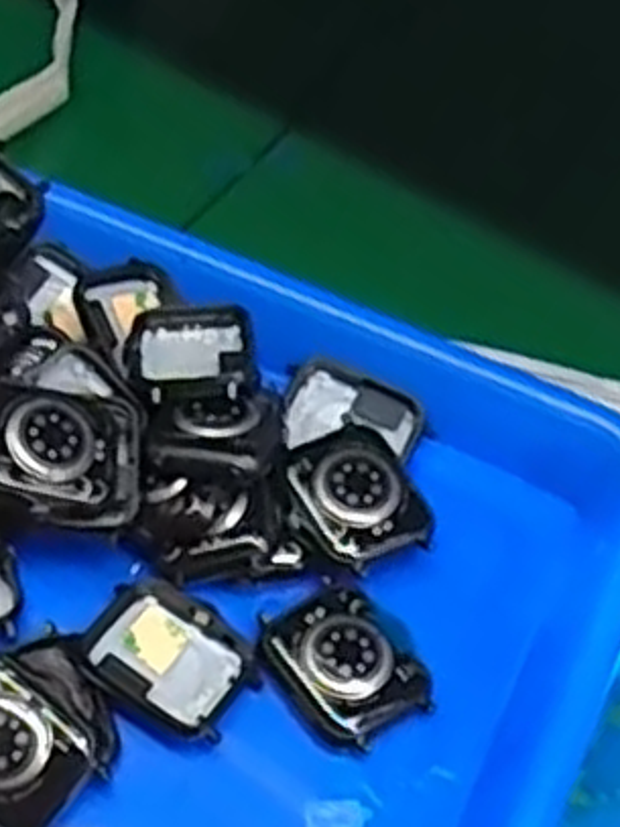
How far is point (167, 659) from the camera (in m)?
0.351
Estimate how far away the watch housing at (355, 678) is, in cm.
35.5
